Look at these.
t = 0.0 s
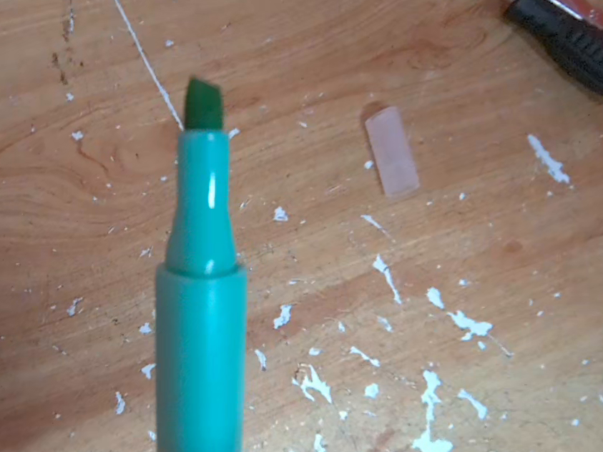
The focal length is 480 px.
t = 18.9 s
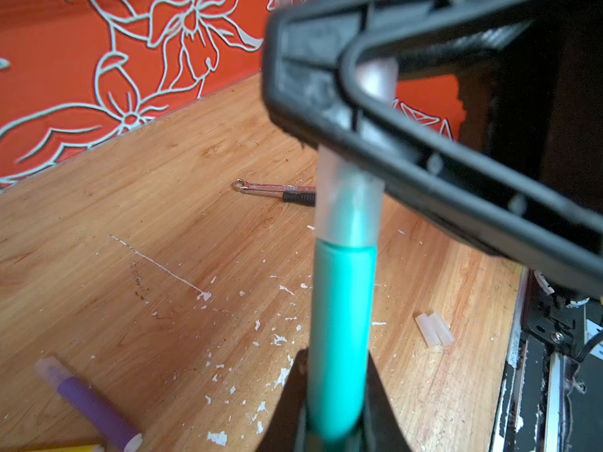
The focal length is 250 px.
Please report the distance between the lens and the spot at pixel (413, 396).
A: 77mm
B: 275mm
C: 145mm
B: 275mm

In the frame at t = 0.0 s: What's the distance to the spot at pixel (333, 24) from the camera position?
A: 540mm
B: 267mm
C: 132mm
B: 267mm

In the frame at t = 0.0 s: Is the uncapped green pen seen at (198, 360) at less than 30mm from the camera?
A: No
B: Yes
A: No

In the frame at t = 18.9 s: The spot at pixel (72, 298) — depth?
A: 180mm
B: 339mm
B: 339mm

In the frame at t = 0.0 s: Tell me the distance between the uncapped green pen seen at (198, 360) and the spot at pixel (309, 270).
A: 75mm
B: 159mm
B: 159mm

